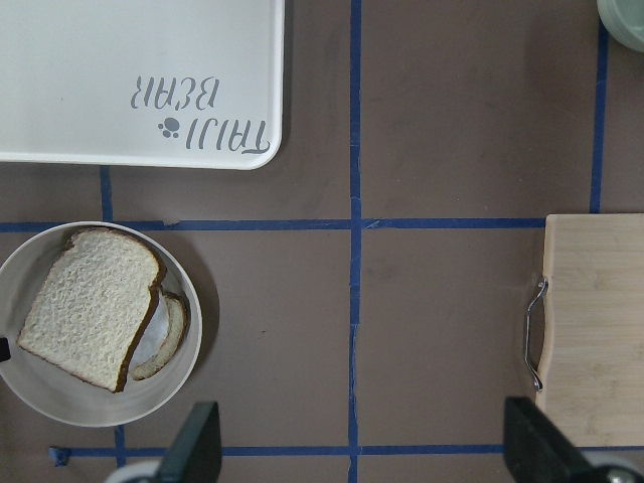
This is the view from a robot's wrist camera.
- Distance from the end of the fingers to the bread at <97, 299>, please. In metres, please.
= 0.365
- How far must the arm move sideways so the gripper is aligned with the plate at <54, 392>? In metres, please.
= 0.282 to the left
- What move do the gripper fingers need, in their own frame, to reach the tray at <142, 83>? In metres, please.
= 0.185 to the left, then 0.175 up, then 0.303 forward
- how far till the fingertips are even with the plate at <54, 392>
In metres, please.
= 0.293
